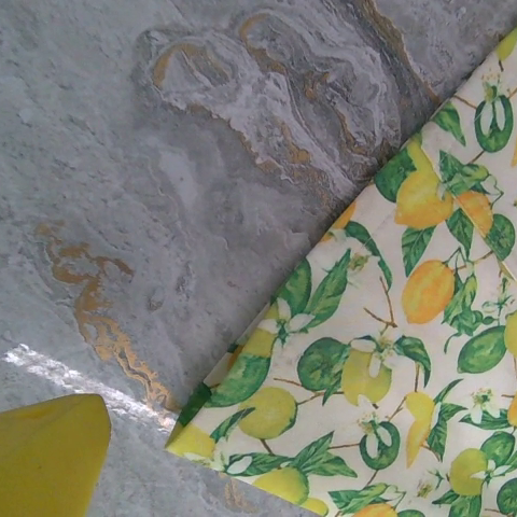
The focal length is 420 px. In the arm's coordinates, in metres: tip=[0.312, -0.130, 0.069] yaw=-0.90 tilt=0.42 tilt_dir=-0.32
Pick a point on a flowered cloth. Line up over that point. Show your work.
Flowered cloth: at (480, 284)
Spot straight below the gripper: (268, 341)
Offset right in the image ≈ 0.083 m
Offset up in the image ≈ 0.010 m
Image right, in the arm's axes = (cos(yaw), sin(yaw)) = (cos(-0.90), sin(-0.90)) = (0.622, -0.783)
Image up, in the arm's axes = (-sin(yaw), cos(yaw)) = (0.783, 0.622)
Move = offset right × image right + offset up × image up = 0.083 × (0.622, -0.783) + 0.010 × (0.783, 0.622) = (0.059, -0.059) m
Goal = tip + move = (0.312, -0.130) + (0.059, -0.059) = (0.371, -0.189) m
Length of the move = √(0.059² + (-0.059)²) = 0.083 m
Lined up before moving (within 0.02 m)? 0.083 ≥ 0.02, so no
